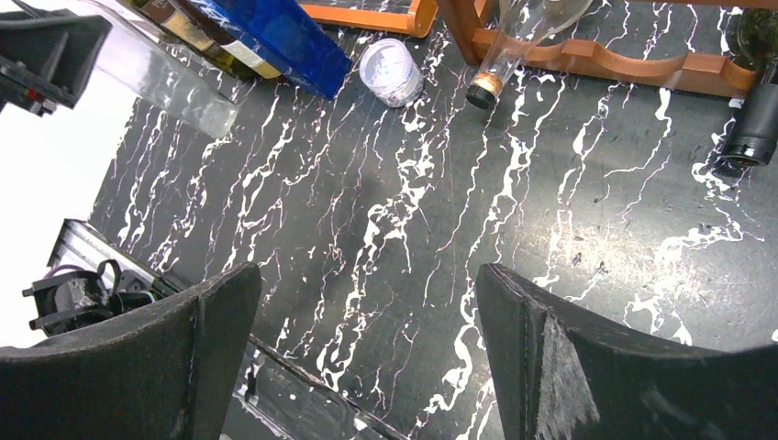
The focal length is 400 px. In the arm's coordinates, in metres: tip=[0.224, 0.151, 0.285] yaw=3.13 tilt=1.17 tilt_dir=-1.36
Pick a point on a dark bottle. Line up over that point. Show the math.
Dark bottle: pixel (754, 128)
Spot straight below the gripper: (505, 302)
Gap right in the picture ~ 0.199 m
Gap up in the picture ~ 0.119 m
Picture right, in the arm's axes = (cos(yaw), sin(yaw)) = (cos(3.13), sin(3.13)) = (-1.000, 0.012)
Picture up, in the arm's axes = (-sin(yaw), cos(yaw)) = (-0.012, -1.000)
Move = gap right * picture right + gap up * picture up = 0.199 * (-1.000, 0.012) + 0.119 * (-0.012, -1.000) = (-0.200, -0.117) m
Goal = tip + move = (0.224, 0.151) + (-0.200, -0.117) = (0.024, 0.034) m
Distance to move = sqrt((-0.200)**2 + (-0.117)**2) = 0.232 m
Lined up before the move (within 0.02 m)? 0.232 >= 0.02, so no
